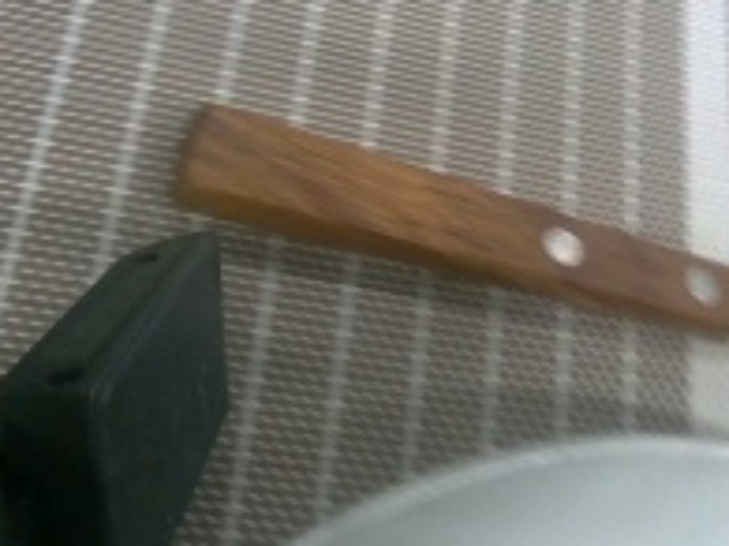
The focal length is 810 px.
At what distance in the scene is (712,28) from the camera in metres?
0.17

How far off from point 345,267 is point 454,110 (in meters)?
0.04

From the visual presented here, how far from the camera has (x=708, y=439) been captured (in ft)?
0.46

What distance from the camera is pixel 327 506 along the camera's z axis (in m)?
0.12

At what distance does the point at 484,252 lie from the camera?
12.9 centimetres

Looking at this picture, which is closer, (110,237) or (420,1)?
(110,237)

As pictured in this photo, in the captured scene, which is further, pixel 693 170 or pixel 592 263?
pixel 693 170

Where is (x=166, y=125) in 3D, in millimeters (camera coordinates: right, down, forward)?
(-32, -24, 135)

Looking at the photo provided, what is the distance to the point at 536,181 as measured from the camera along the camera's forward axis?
14.7 cm

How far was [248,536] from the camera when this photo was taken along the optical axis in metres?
0.12

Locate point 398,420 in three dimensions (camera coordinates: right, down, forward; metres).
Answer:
(0.006, 0.023, 0.129)

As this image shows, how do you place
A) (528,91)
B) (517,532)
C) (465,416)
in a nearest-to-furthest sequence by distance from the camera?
(517,532) < (465,416) < (528,91)

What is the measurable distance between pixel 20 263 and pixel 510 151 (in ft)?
0.28

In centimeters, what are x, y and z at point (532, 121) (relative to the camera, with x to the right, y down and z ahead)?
(3.2, -2.8, 15.1)

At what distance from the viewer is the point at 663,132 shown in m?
0.16

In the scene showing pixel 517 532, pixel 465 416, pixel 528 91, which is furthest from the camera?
pixel 528 91

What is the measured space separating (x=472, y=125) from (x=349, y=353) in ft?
0.16

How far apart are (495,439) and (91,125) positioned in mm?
83

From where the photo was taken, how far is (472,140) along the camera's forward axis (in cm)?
14.7

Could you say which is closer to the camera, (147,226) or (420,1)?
(147,226)

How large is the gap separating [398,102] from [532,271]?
4.0cm

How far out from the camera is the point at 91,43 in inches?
5.38
